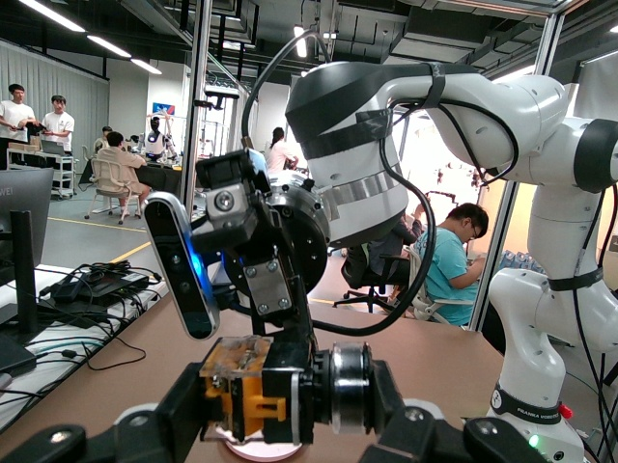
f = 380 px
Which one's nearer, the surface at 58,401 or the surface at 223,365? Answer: the surface at 223,365
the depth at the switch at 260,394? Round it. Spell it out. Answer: thirteen centimetres
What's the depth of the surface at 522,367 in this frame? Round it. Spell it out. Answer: seventy-five centimetres
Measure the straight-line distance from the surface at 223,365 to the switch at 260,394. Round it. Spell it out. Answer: two centimetres
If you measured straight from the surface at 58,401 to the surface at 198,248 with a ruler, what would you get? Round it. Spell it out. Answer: eighty-one centimetres
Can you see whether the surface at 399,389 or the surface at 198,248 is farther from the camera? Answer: the surface at 399,389
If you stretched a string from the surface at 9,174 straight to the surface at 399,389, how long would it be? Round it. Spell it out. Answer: one hundred seventeen centimetres
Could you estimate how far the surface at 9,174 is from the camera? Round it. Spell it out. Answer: ninety-seven centimetres
